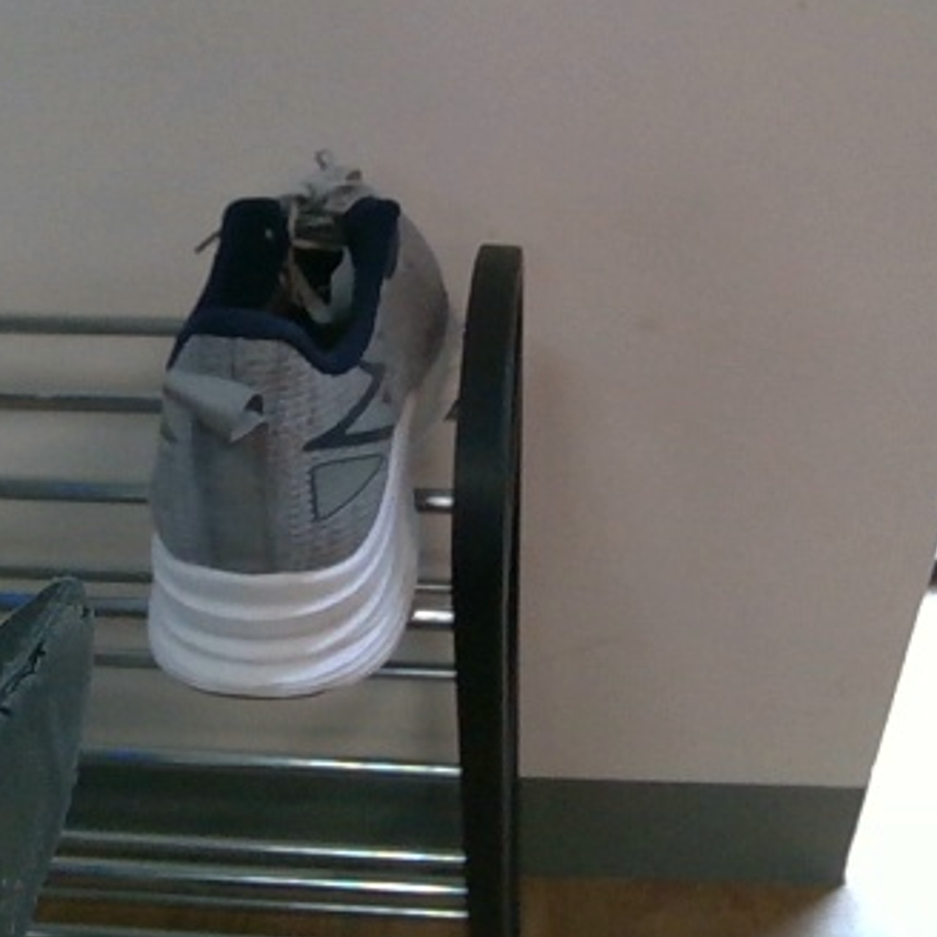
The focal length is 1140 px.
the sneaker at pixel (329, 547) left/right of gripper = Left
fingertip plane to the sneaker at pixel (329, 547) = 8 in
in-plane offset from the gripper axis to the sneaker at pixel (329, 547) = Left by 2 in, down by 6 in
